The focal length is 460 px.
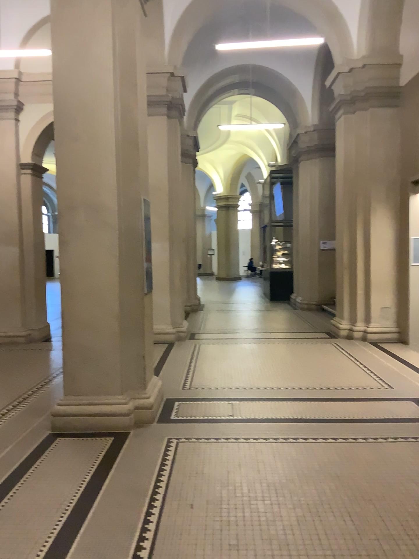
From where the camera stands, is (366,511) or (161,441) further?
(161,441)

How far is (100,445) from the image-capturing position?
3748 millimetres

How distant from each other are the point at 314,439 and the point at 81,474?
1861 mm

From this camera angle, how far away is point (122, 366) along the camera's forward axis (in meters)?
4.21

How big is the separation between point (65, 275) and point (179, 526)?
7.70ft

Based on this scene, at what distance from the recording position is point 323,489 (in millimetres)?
2996

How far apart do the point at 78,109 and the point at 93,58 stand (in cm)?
47

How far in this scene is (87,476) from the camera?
3182mm

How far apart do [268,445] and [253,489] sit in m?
0.71

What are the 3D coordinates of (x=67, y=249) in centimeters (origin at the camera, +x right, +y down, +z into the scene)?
(-125, -22, 412)

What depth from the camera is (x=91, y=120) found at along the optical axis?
4.09 meters

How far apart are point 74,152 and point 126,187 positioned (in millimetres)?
538

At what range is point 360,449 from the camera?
3.60m

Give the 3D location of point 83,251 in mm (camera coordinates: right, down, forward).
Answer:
(-1112, -197, 4105)

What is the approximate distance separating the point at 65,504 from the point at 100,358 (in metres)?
1.51

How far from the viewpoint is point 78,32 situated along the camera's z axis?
13.3ft

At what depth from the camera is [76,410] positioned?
13.3ft

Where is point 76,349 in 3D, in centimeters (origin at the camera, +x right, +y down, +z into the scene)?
(-118, 68, 415)

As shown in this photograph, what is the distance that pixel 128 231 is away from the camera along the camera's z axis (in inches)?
168
